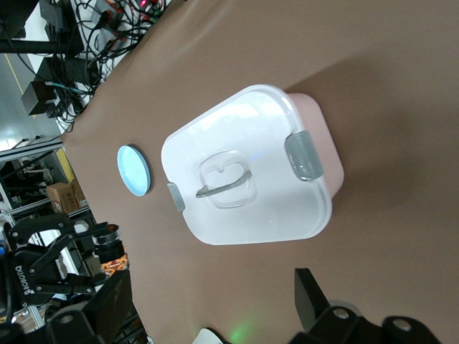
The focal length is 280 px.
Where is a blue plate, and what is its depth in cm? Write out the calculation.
Position in the image: (133, 166)
Endpoints: (124, 145), (143, 194)
Apparent span = √((143 − 124)² + (194 − 145)²) = 53 px
Actual span ≈ 18.2 cm
Depth = focal length × actual span / apparent span = 280 × 18.2 / 53 = 96.2 cm
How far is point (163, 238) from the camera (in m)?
1.013
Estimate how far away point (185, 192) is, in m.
0.562
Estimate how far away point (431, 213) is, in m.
0.425
